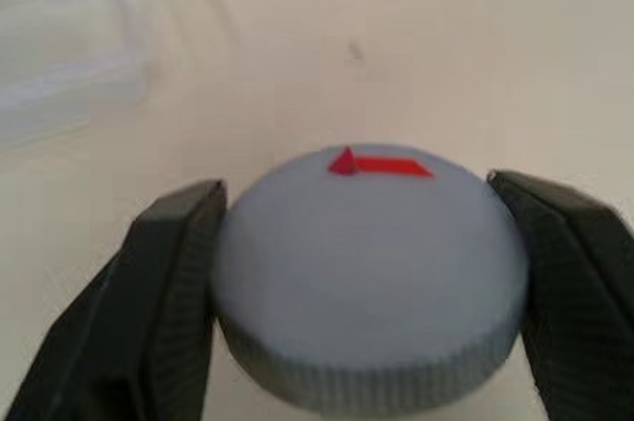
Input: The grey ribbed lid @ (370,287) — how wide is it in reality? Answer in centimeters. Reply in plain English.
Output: A gripper closing on the grey ribbed lid @ (370,287) needs an opening of about 4.5 cm.
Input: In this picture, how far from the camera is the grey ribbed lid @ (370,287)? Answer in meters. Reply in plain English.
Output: The distance between the lens and the grey ribbed lid @ (370,287) is 0.076 m.
